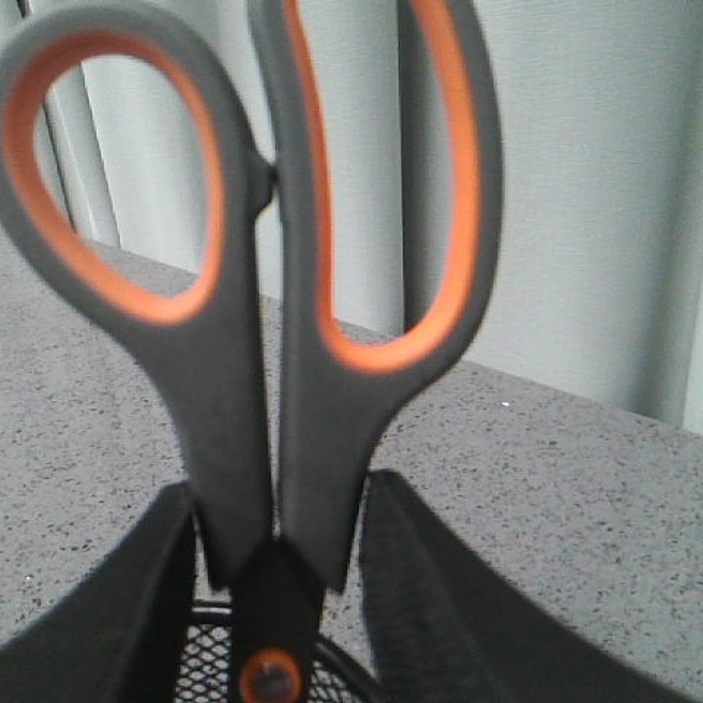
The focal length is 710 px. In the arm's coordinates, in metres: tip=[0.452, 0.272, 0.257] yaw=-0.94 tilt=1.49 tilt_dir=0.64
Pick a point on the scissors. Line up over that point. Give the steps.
Scissors: at (252, 336)
Spot straight below the gripper: (289, 531)
Offset right in the image ≈ -0.001 m
Offset up in the image ≈ -0.008 m, ignoring height (the point only appears above the landing spot because of the viewpoint)
Image right, in the arm's axes = (cos(yaw), sin(yaw)) = (cos(-0.94), sin(-0.94)) = (0.590, -0.808)
Image up, in the arm's axes = (-sin(yaw), cos(yaw)) = (0.808, 0.590)
Move = offset right * image right + offset up * image up = -0.001 * (0.590, -0.808) + (-0.008) * (0.808, 0.590) = (-0.007, -0.004) m
Goal = tip + move = (0.452, 0.272) + (-0.007, -0.004) = (0.445, 0.268) m
Distance to move = sqrt((-0.007)^2 + (-0.004)^2) = 0.008 m
Lined up to begin with (within 0.02 m)? 0.008 < 0.02, so yes
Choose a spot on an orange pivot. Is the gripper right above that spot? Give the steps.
Orange pivot: at (273, 677)
Spot straight below the gripper: (289, 531)
Offset right in the image ≈ -0.004 m
Offset up in the image ≈ -0.014 m
Image right, in the arm's axes = (cos(yaw), sin(yaw)) = (cos(-0.94), sin(-0.94)) = (0.590, -0.808)
Image up, in the arm's axes = (-sin(yaw), cos(yaw)) = (0.808, 0.590)
Move = offset right * image right + offset up * image up = -0.004 * (0.590, -0.808) + (-0.014) * (0.808, 0.590) = (-0.014, -0.005) m
Goal = tip + move = (0.452, 0.272) + (-0.014, -0.005) = (0.438, 0.267) m
Distance to move = sqrt((-0.014)^2 + (-0.005)^2) = 0.015 m
Lined up (within 0.02 m)? 0.015 < 0.02, so yes
